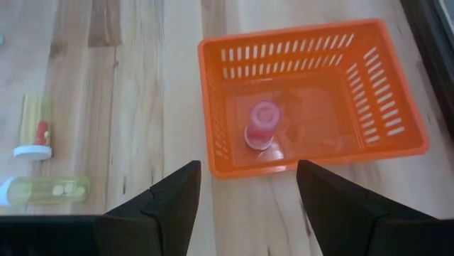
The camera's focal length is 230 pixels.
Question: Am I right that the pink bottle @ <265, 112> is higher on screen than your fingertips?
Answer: Yes.

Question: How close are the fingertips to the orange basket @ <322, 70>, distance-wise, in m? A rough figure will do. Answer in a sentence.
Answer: From the fingertips, the distance to the orange basket @ <322, 70> comes to 0.17 m.

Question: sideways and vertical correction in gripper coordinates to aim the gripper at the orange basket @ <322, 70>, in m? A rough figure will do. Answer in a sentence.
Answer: The sideways and vertical offset from the gripper's axis to the orange basket @ <322, 70> is 0.09 m to the right and 0.03 m up.

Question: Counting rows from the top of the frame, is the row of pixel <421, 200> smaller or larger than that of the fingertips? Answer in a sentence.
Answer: The row number is larger for pixel <421, 200>.

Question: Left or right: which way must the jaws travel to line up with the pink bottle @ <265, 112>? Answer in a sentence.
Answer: To reach the pink bottle @ <265, 112>, the hand has to go right.

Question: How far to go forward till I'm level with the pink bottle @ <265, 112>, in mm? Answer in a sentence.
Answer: Looking down the gripper's axis, the fingertips are behind the pink bottle @ <265, 112> by 60 mm.

